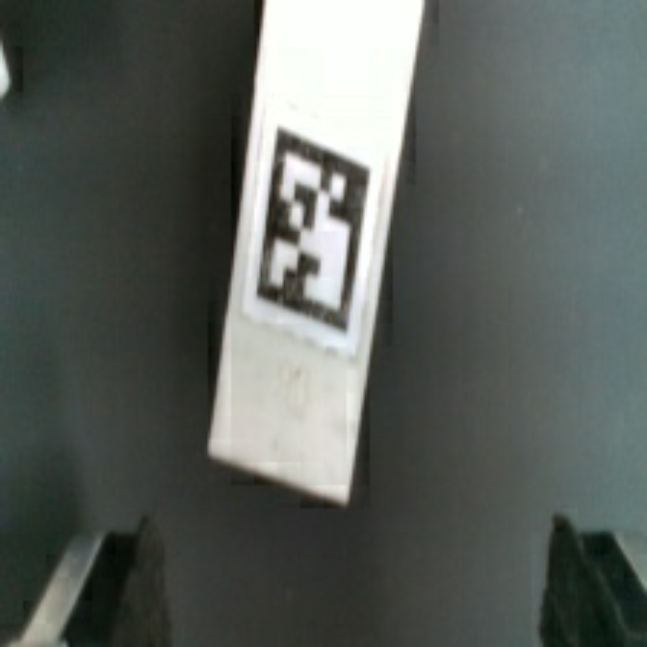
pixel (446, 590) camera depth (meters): 0.133
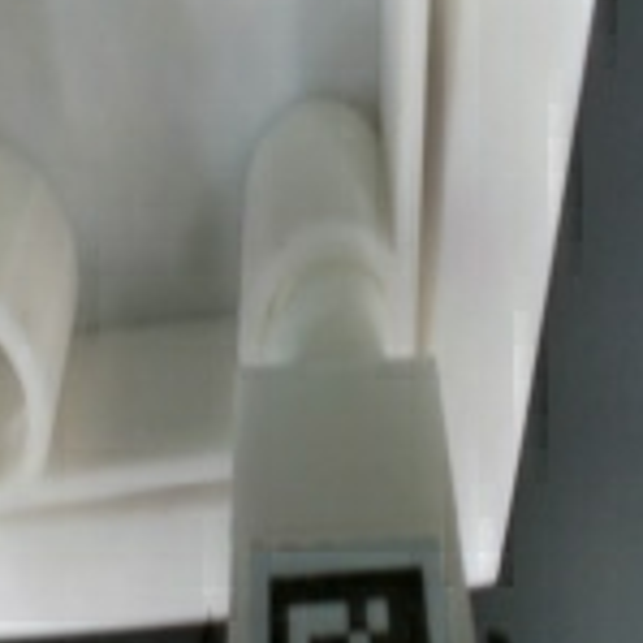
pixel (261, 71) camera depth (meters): 0.134
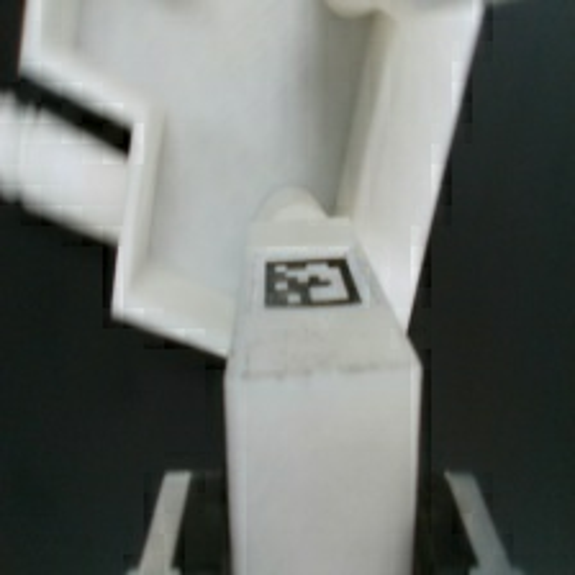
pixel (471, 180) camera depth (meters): 0.159
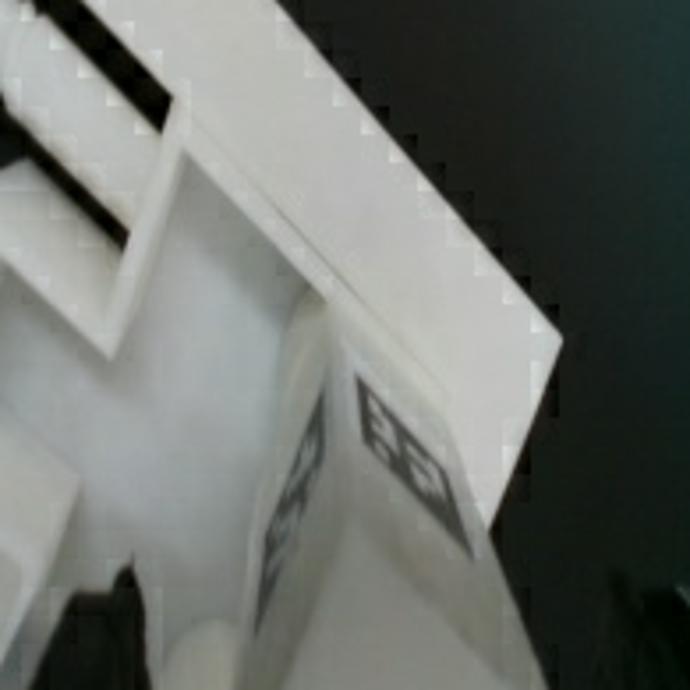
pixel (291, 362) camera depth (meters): 0.136
